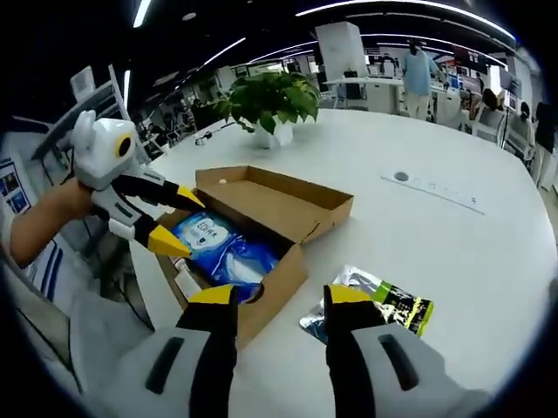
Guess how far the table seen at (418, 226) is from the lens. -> 10.5 in.
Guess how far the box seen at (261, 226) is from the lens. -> 10.0 in.
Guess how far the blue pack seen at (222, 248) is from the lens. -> 11.5 in.
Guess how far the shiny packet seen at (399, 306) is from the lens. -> 7.3 in.
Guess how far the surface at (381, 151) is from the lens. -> 19.1 in.
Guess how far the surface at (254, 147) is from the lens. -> 28.8 in.
